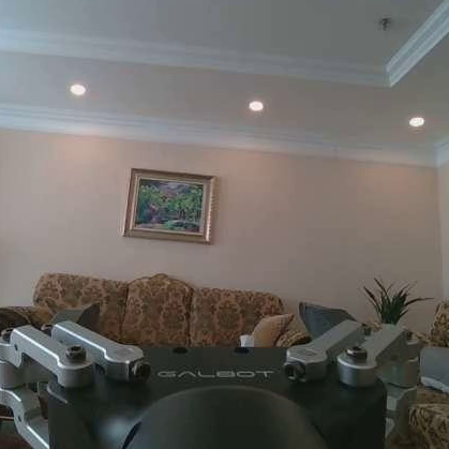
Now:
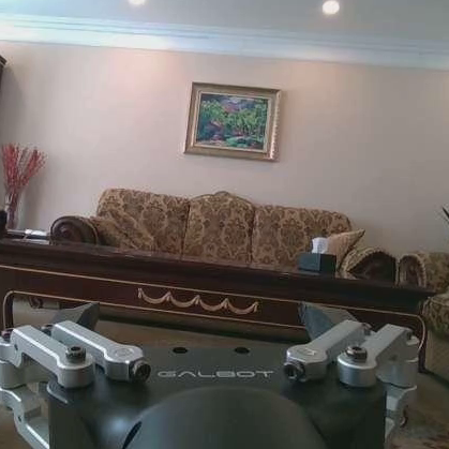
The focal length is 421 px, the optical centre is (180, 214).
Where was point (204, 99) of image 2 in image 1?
[142, 184]
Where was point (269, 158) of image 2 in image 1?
[205, 240]
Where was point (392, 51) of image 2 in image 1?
[312, 143]
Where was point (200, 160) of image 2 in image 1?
[139, 243]
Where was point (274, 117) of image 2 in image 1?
[209, 201]
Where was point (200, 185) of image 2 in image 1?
[139, 269]
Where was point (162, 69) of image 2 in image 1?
[102, 155]
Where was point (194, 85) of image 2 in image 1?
[133, 170]
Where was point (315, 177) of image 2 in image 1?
[248, 258]
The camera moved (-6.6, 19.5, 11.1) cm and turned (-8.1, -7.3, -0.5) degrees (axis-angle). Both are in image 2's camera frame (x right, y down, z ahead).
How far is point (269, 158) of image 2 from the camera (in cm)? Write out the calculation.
In image 1: (205, 240)
Lens distortion: small
Corrected for the turn = (205, 240) rotated by (8.1, 7.3, 0.5) degrees = (260, 181)
Disparity in y = 181 - 158 = 23 px
Pixels from centre = 181 - 214 = -33 px
Depth = (focal length × move down - pixels from centre × move ahead) / disparity = (421 × 19.5 - (-33) × 11.1) / 23 = (8209.5 - (-366.3)) / 23 = 8575.8 / 23 = 372.9 cm
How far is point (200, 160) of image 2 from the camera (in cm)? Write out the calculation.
In image 1: (139, 243)
Lens distortion: small
Corrected for the turn = (139, 243) rotated by (8.1, 7.3, 0.5) degrees = (193, 183)
Disparity in y = 183 - 160 = 23 px
Pixels from centre = 183 - 214 = -31 px
Depth = (focal length × move down - pixels from centre × move ahead) / disparity = (421 × 19.5 - (-31) × 11.1) / 23 = (8209.5 - (-344.1)) / 23 = 8553.6 / 23 = 371.9 cm
